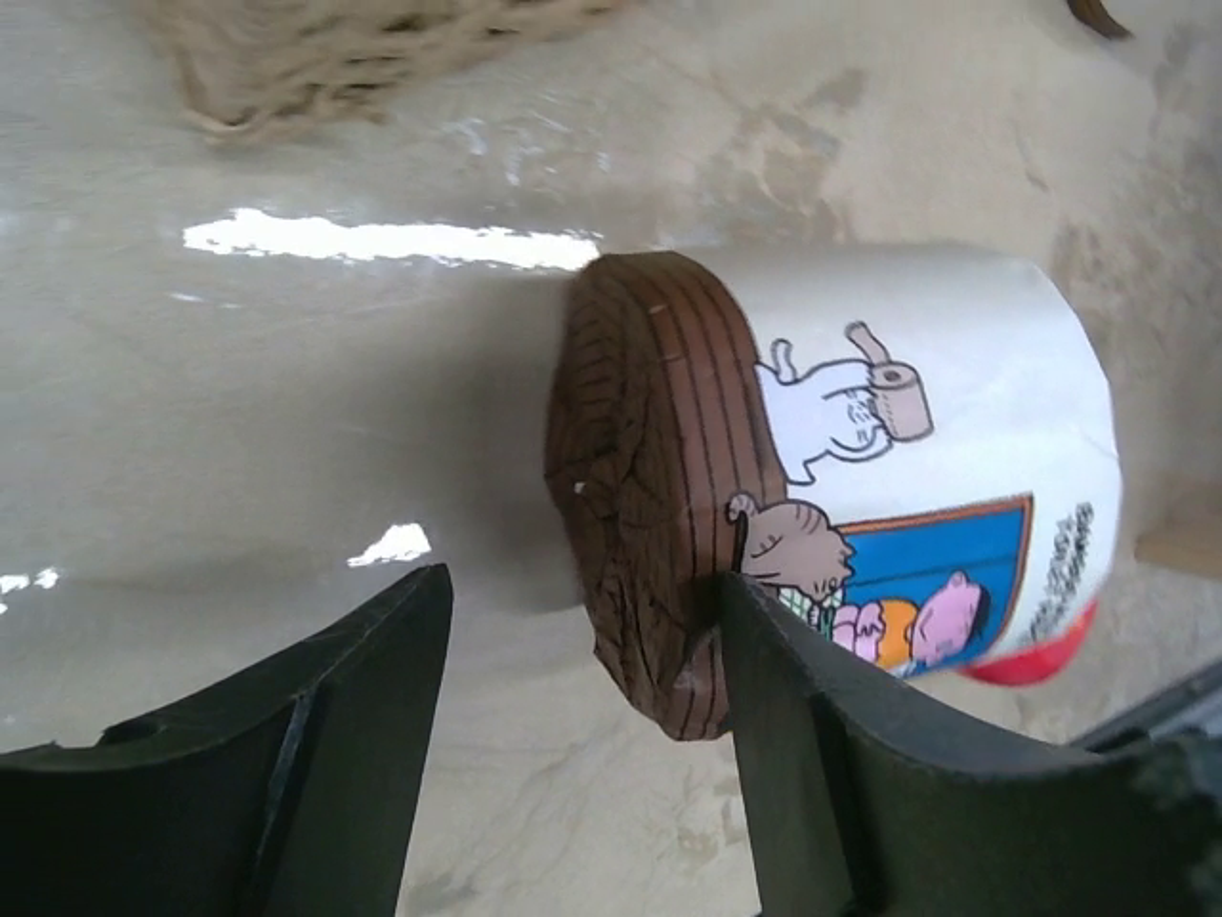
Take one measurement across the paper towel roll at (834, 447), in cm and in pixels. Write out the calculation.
Real size ~ 13.5 cm
Opposite edges: (567, 522), (1100, 373)
Size in pixels = sqrt((1100 - 567)**2 + (522 - 373)**2) = 553 px
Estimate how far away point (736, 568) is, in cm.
14.2
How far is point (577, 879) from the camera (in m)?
0.257
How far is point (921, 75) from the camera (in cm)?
28.8
